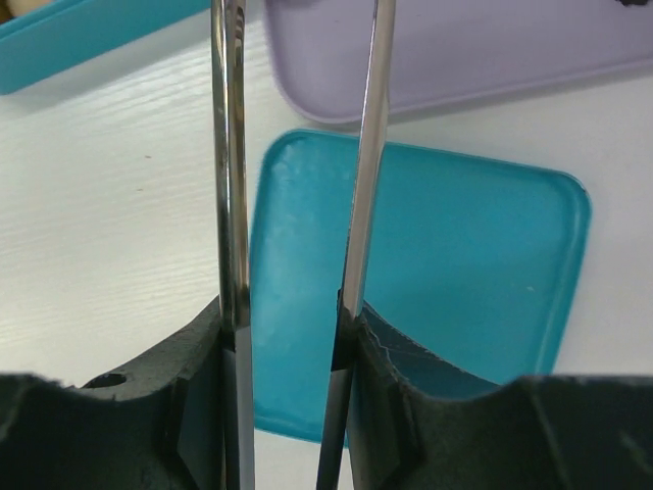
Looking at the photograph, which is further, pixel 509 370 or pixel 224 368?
pixel 509 370

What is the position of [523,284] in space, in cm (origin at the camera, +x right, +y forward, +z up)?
(11.5, 26.7, -2.3)

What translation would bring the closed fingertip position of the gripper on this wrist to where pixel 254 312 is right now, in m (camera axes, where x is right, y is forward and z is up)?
(-0.032, 0.122, -0.025)

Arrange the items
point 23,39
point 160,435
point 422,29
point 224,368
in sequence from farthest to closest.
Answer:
1. point 422,29
2. point 23,39
3. point 224,368
4. point 160,435

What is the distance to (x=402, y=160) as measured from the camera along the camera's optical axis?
256mm

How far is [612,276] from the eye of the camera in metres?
0.269

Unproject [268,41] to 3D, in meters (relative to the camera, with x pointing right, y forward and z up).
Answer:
(-0.033, 0.245, 0.114)

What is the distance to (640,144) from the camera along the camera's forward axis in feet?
0.839

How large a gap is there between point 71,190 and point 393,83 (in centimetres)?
20.2

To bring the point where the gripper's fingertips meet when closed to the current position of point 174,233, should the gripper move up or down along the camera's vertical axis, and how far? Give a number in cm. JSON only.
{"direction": "up", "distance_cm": 2.4}

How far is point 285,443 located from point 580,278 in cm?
20.8

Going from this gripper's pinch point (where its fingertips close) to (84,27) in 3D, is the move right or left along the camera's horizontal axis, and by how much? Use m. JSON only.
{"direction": "left", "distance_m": 0.110}

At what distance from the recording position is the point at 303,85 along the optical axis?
248 millimetres

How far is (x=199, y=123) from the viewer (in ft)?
0.833

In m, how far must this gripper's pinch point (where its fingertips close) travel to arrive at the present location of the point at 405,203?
0.132

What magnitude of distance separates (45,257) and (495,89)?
0.287 meters

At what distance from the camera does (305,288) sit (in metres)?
0.268

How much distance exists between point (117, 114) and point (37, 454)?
0.259 m

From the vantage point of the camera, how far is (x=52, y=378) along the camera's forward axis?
0.921ft

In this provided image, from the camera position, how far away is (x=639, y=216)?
0.861 ft

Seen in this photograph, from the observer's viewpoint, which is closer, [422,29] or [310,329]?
[422,29]

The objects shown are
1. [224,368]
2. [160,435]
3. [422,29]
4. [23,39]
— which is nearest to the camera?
[160,435]

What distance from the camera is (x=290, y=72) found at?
0.812 ft

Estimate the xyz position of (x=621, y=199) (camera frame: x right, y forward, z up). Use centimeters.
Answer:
(16.6, 26.1, 2.6)

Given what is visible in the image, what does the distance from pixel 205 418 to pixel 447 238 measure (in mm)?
207

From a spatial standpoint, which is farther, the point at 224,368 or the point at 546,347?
the point at 546,347

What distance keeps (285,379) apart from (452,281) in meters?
0.119
